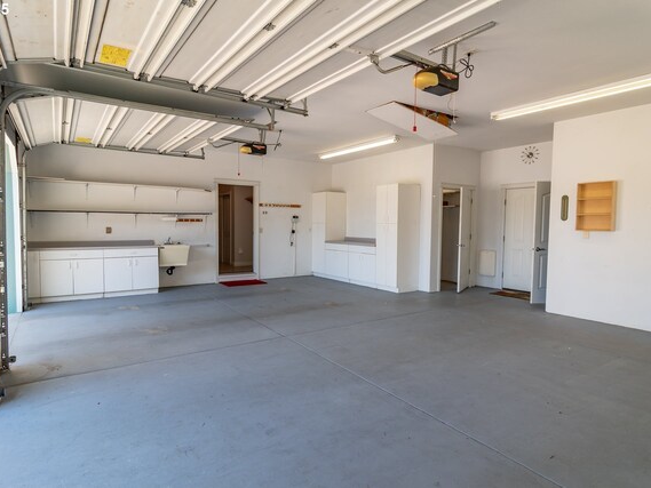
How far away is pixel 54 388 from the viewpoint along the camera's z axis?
3067 millimetres

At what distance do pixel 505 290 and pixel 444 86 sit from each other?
5.69m

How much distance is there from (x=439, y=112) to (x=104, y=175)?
238 inches

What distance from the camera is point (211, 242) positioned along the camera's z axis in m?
8.20

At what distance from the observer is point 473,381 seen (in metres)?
3.27

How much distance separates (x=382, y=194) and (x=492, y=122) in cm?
249

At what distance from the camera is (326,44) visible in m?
2.74

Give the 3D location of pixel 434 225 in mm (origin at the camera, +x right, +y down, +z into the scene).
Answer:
(2117, -358, 7384)

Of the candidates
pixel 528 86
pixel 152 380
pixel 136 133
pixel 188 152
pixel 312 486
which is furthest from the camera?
pixel 188 152

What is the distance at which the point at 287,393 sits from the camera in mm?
3002

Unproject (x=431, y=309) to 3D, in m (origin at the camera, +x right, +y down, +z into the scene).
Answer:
(1.67, 1.03, 5.97)

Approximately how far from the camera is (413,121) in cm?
525

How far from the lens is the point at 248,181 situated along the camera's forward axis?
862 cm

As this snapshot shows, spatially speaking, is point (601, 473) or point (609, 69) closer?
point (601, 473)

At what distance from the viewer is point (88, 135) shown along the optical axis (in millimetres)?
5842

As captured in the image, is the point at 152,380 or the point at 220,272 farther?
the point at 220,272

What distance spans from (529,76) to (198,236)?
654 cm

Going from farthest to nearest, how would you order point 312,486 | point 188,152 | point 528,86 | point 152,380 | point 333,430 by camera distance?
point 188,152 → point 528,86 → point 152,380 → point 333,430 → point 312,486

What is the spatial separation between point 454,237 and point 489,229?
2.71 ft

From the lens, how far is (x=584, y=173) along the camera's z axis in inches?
214

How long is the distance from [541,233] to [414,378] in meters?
4.57

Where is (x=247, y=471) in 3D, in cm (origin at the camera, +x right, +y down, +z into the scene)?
(-43, 124, 206)

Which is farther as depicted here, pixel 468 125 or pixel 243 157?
pixel 243 157
